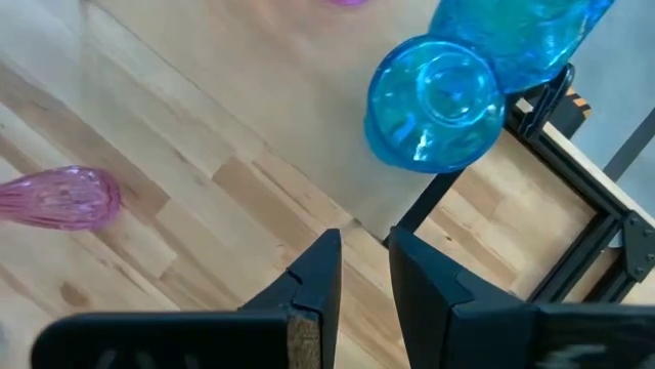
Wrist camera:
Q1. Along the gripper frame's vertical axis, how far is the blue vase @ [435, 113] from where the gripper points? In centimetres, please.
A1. The gripper's vertical error to the blue vase @ [435, 113], expressed in its own frame, is 3.3 centimetres up.

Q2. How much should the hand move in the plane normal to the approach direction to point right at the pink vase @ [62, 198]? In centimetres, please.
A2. The gripper should go 26.3 centimetres to the left and 6.4 centimetres down.

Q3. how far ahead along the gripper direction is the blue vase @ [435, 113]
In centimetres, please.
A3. I'd say 5.4 centimetres.

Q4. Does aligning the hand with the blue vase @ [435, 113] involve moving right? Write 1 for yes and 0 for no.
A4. 1

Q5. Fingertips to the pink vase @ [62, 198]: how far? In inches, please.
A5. Approximately 12.9 inches.

